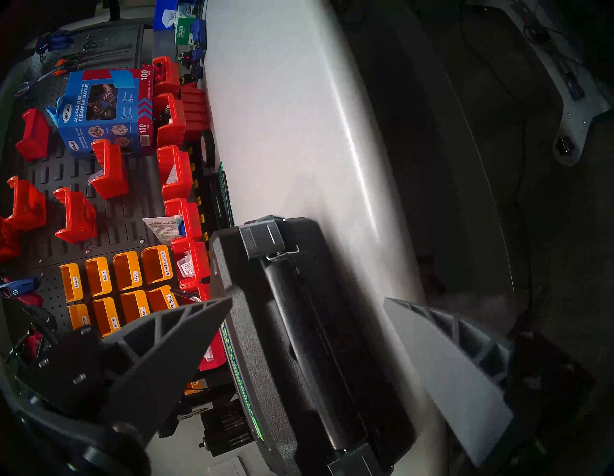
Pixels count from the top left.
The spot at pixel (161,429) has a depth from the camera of 371 mm.
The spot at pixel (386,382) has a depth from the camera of 196 mm.
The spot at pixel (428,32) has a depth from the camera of 770 mm.
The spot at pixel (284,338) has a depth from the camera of 177 mm.
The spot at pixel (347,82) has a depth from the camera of 189 mm.
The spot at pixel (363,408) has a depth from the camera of 162 mm.
